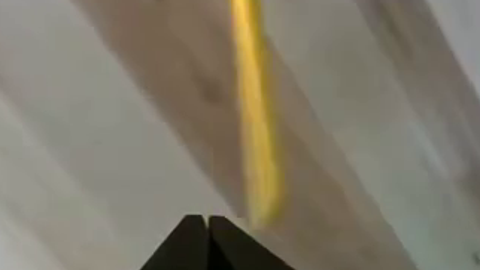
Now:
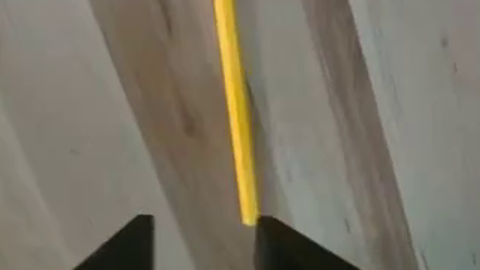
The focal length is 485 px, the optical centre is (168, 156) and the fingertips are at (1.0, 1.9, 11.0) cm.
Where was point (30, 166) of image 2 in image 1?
[61, 165]
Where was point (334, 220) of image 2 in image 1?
[409, 160]
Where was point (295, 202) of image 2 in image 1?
[354, 152]
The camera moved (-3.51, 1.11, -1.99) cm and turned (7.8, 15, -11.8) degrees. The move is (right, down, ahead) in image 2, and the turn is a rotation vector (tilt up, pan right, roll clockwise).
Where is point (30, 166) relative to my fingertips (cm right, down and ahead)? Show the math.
Same point in image 1: (61, 165)
Lens distortion: small
Corrected for the turn = (61, 165) rotated by (-7.8, -15, 11.8) degrees = (-92, 197)
Disparity in x = -92 - 30 = -122 px
Pixels from centre = -92 - 168 = -260 px
Depth = (focal length × move right - pixels from centre × move ahead) / disparity = (485 × (-3.51) - (-260) × (-1.99)) / (-122) = (-1702.35 - 517.4) / (-122) = -2219.75 / (-122) = 18.2 cm
Right of the camera = (x - centre x) × depth / focal length = (30 - 168) × 18.2 / 485 = -5.2 cm
Down from the camera = (y - centre y) × depth / focal length = (166 - 156) × 18.2 / 485 = 0.4 cm
Offset = (right, down, depth) - fingertips = (-5.2, 0.4, 18.2) - (1.0, 1.9, 11.0) = (-6.2, -1.5, 7.2) cm
If I closed now, would that point be between the fingertips? no
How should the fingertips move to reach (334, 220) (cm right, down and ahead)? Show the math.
Same point in image 1: (409, 160)
Lens distortion: small
Corrected for the turn = (409, 160) rotated by (-7.8, -15, 11.8) degrees = (257, 257)
Disparity in x = 257 - 334 = -77 px
Pixels from centre = 257 - 168 = 89 px
Depth = (focal length × move right - pixels from centre × move ahead) / disparity = (485 × (-3.51) - 89 × (-1.99)) / (-77) = (-1702.35 - (-177.11)) / (-77) = -1525.24 / (-77) = 19.8 cm
Right of the camera = (x - centre x) × depth / focal length = (334 - 168) × 19.8 / 485 = 6.8 cm
Down from the camera = (y - centre y) × depth / focal length = (220 - 156) × 19.8 / 485 = 2.6 cm
Offset = (right, down, depth) - fingertips = (6.8, 2.6, 19.8) - (1.0, 1.9, 11.0) = (5.8, 0.7, 8.8) cm
If I closed now, would that point be between the fingertips? no
